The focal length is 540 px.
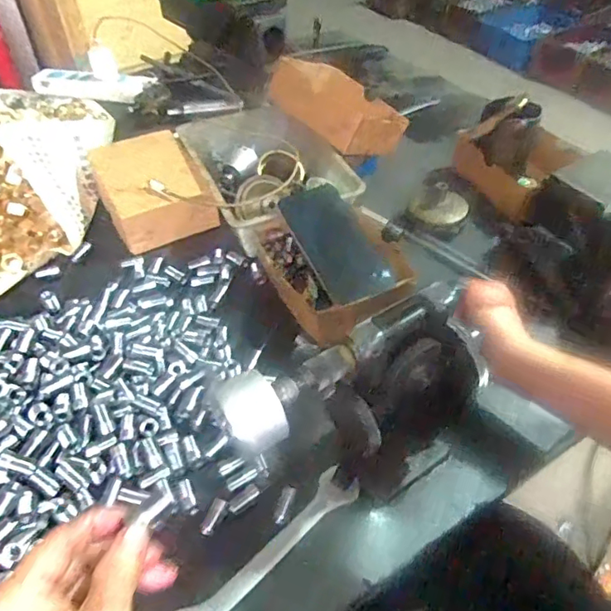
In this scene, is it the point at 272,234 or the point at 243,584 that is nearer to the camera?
the point at 243,584

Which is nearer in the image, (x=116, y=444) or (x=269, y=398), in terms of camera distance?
(x=269, y=398)

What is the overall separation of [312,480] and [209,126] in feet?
1.743

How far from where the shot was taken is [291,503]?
44.2 centimetres

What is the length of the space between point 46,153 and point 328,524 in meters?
0.554

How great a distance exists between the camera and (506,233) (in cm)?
69.6

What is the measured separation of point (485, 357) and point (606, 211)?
23.2 centimetres

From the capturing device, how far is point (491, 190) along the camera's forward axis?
730mm

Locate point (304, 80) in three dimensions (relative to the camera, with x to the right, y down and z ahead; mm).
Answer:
(0, -303, 725)

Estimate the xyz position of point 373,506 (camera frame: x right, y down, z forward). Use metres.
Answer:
(0.057, 0.167, 0.450)

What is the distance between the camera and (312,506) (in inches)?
17.48

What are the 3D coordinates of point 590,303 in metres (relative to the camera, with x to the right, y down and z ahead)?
(0.316, -0.003, 0.586)

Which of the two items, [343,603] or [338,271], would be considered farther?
[338,271]

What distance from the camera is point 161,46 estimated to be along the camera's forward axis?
1922mm

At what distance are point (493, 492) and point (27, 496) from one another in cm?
38.0

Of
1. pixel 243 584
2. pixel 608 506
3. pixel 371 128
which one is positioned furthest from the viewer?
pixel 608 506

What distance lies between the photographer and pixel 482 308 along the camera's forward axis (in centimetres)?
47.5

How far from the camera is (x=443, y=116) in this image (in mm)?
993

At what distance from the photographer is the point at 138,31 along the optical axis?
75.07 inches

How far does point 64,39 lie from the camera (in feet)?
6.265

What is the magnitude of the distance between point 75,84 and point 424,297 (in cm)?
85.7

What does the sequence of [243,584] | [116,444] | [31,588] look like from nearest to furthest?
[31,588] → [243,584] → [116,444]

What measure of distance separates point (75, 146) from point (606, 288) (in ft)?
2.233
